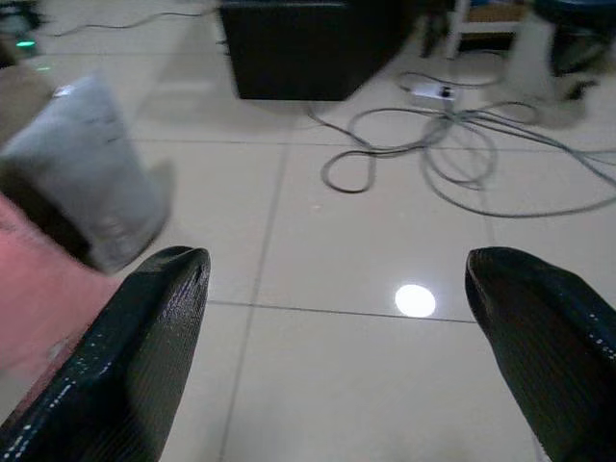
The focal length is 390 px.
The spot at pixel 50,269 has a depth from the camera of 71.9 centimeters.
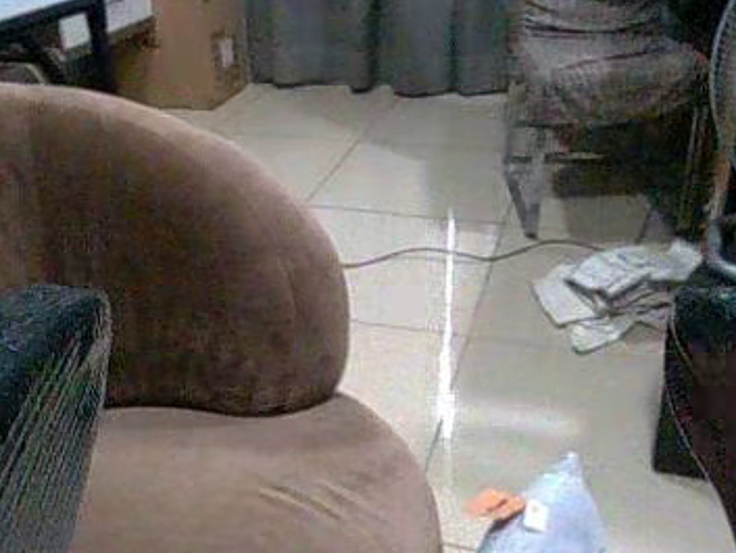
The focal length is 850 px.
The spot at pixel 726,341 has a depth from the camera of 9.1 centimeters.
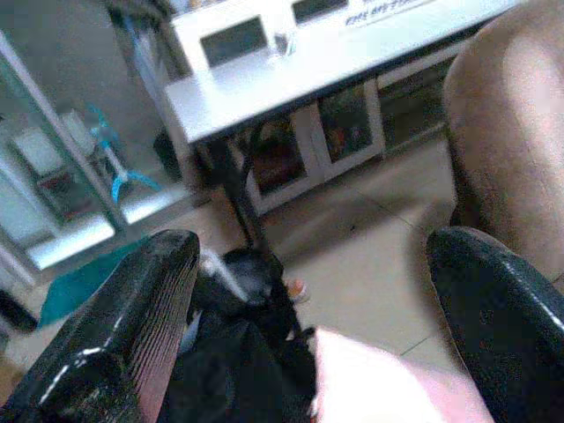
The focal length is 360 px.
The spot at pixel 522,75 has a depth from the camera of 60.9 centimeters.
